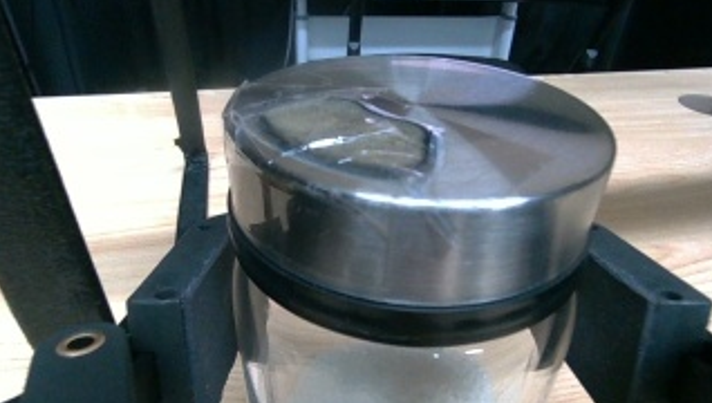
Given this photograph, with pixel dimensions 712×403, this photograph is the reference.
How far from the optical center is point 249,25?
1.767 m

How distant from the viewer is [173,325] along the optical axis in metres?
0.066

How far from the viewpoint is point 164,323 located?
0.217 feet

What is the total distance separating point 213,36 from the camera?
1.805 meters

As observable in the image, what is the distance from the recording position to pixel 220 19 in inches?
69.85

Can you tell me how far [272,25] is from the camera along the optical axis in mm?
1755

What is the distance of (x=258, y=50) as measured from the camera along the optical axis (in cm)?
180.2

